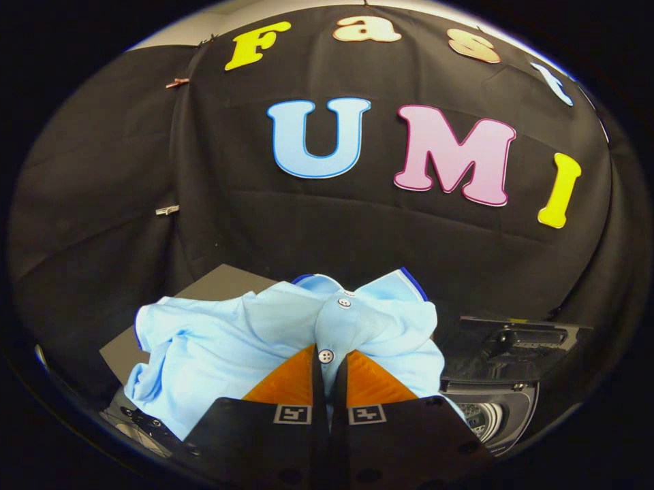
- Report the depth value at pixel (409, 173). In meters, please. No need to be exact. Digits only.
= 0.59
- Quick one: how much further out is pixel (475, 124) than pixel (304, 359)? In meters, please. No need to be exact. Digits only.
= 0.33
- Say the depth of pixel (381, 229). In meters, please. No need to be exact. Digits only.
= 0.69
- Say whether pixel (417, 409) is located less than 0.1 m from the camera that shot this.
= Yep
- Please identify which of pixel (319, 118) and pixel (487, 145) is nearest the camera.
= pixel (487, 145)
- How much is the distance from pixel (381, 229) to pixel (417, 409)? In meters, please. No need to be exact. Digits only.
= 0.67
